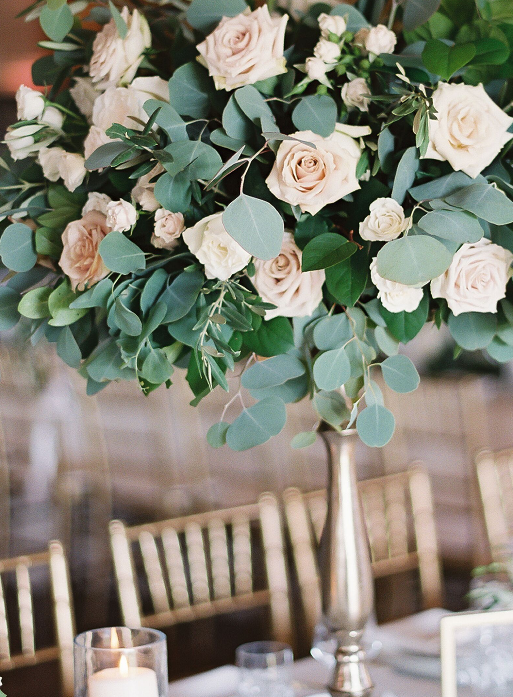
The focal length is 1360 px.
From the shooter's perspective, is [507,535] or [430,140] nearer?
[430,140]

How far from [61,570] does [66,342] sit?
84cm

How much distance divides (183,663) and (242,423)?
313 centimetres

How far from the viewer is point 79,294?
1.43m

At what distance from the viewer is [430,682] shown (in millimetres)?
2046

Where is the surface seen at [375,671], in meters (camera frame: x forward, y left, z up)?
(2.10, -0.18, -0.50)

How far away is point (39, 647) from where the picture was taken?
181 inches

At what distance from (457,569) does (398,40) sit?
389cm

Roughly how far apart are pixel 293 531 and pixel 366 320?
4.59 feet

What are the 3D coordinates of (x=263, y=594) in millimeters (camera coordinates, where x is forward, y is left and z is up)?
(2731, -15, -490)

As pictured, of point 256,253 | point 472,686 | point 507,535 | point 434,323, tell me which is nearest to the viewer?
point 256,253

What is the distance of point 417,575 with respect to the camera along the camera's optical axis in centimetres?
534

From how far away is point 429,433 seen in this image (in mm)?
4733

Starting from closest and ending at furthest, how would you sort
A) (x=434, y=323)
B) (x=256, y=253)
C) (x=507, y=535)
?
(x=256, y=253)
(x=434, y=323)
(x=507, y=535)

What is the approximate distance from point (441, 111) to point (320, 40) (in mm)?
149

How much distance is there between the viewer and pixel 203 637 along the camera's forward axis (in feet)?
15.5

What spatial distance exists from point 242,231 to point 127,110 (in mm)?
220

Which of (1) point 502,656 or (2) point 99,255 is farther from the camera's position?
(1) point 502,656

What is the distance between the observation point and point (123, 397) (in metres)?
5.35

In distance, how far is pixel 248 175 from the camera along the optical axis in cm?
136

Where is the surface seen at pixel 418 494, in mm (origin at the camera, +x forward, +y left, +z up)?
(2875, -342, -308)

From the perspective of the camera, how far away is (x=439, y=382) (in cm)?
481

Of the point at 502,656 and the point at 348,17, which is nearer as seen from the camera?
the point at 348,17
